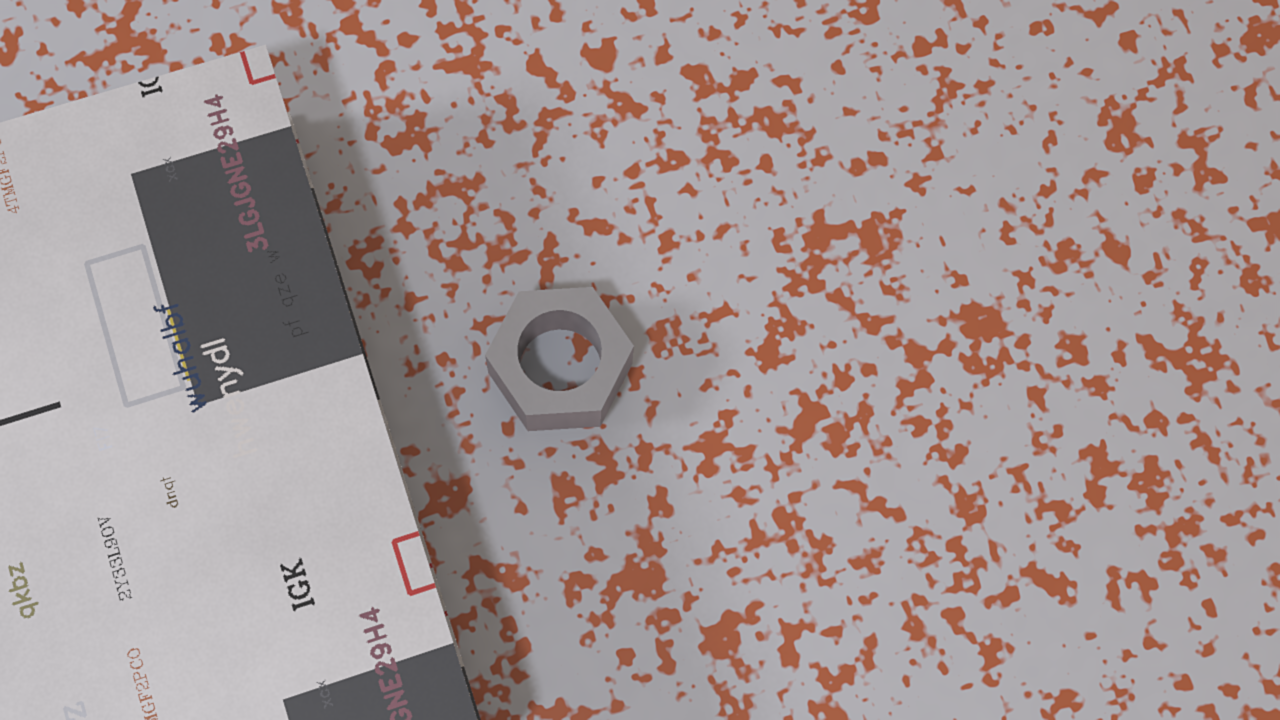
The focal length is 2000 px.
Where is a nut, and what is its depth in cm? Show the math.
Location: (547, 317)
Edge pixels: (487, 363), (632, 354)
Span in the image = √((632 − 487)² + (363 − 354)²) = 145 px
Real span ≈ 2.9 cm
Distance from the camera = focal length × real span ÷ span in the image = 2000 × 2.9 ÷ 145 = 40.0 cm
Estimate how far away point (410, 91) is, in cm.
42.6
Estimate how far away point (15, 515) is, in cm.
36.3
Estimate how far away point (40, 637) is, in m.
0.357
